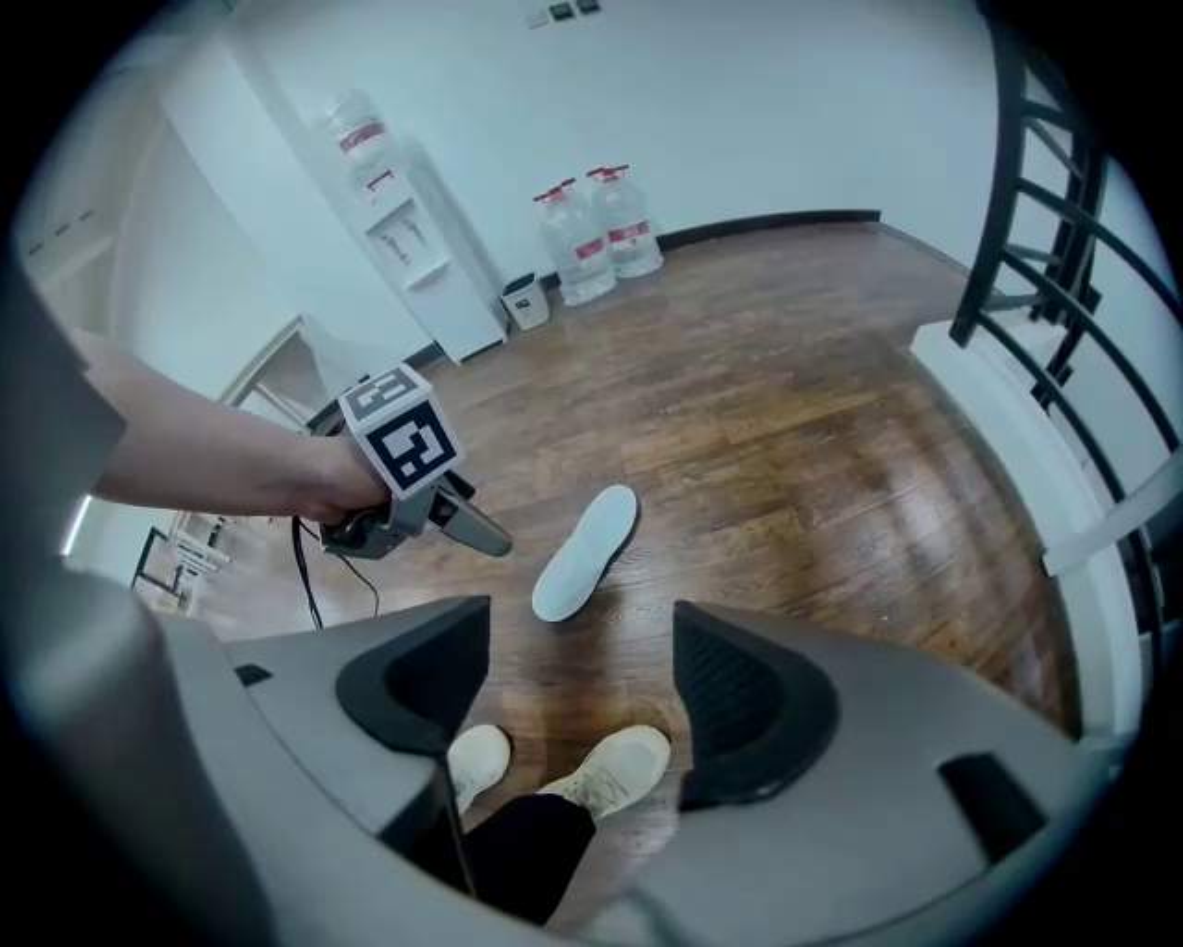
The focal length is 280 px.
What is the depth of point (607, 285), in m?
1.243
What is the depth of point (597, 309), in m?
1.175
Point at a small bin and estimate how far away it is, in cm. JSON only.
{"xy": [524, 296], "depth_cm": 116.9}
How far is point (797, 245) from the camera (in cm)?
106.2
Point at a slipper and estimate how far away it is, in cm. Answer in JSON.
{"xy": [568, 579], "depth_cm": 55.5}
